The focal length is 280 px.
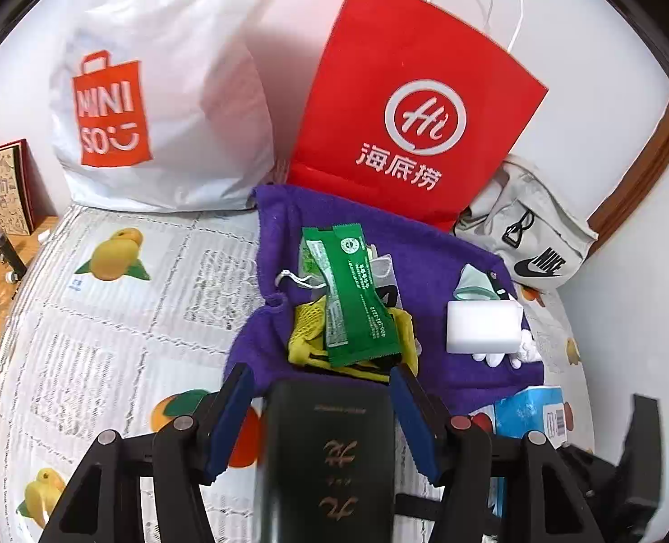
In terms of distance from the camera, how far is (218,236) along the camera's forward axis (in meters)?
0.260

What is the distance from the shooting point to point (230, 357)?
158 millimetres

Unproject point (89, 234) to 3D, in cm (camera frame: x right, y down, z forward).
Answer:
(-25.6, -4.7, 20.4)

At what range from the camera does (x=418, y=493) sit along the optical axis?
17.4 centimetres

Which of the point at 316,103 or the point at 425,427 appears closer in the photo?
the point at 425,427

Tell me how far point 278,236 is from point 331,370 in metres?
0.123

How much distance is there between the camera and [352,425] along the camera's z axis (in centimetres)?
13.8

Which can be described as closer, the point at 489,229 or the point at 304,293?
the point at 304,293

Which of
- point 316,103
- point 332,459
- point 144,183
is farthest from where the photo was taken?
point 316,103

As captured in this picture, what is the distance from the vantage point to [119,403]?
0.140 metres

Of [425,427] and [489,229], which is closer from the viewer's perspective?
[425,427]

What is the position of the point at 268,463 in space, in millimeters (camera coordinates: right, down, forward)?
(-34, 99, 115)

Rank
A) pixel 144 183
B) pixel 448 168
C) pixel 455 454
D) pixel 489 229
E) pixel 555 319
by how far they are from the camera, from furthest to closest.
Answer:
pixel 555 319, pixel 489 229, pixel 448 168, pixel 144 183, pixel 455 454

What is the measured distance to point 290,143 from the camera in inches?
12.62

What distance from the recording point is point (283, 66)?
0.899 ft

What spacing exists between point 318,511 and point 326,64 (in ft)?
1.078

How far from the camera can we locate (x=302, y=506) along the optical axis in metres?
0.102

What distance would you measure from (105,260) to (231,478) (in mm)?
223

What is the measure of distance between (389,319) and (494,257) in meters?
0.256

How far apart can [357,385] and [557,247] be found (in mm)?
428

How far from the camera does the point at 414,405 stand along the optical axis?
8.5 centimetres

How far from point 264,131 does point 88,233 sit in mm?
215

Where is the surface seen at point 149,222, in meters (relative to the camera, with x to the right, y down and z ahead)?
(-0.191, -0.056, 0.239)
